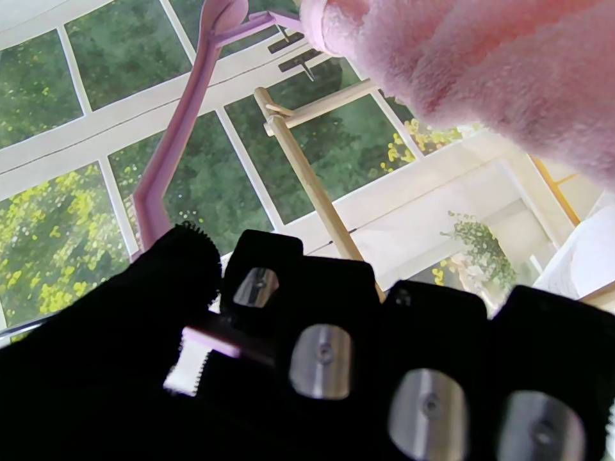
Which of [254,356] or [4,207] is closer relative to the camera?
[254,356]

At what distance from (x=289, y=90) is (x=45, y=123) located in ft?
1.23

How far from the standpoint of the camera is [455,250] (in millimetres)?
467

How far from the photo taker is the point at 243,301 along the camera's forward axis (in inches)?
3.05

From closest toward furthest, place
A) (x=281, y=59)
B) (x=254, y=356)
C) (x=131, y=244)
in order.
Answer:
(x=254, y=356) → (x=131, y=244) → (x=281, y=59)

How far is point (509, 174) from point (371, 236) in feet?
0.72

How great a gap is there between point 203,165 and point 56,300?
25.1 centimetres

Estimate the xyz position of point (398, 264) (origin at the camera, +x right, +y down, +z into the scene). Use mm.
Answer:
(117, 44, 458)

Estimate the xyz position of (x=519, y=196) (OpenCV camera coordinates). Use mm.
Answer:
(293, -46, 495)

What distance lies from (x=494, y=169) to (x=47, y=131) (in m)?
0.66

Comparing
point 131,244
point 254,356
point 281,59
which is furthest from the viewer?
point 281,59

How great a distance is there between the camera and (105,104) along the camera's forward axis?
0.52 m

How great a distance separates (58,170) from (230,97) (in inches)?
10.54

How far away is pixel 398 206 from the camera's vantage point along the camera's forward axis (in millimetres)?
476

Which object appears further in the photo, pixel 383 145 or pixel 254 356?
pixel 383 145

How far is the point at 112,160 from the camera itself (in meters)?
0.49

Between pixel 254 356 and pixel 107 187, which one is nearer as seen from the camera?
pixel 254 356

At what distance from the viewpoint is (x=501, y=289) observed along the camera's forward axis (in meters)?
0.46

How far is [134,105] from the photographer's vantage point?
1.708ft

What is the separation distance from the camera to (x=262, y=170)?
478mm

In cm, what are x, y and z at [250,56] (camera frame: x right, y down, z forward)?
(-8.9, -26.9, 53.8)

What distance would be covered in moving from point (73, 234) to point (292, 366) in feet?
1.62

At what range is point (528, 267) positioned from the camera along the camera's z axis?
18.53 inches
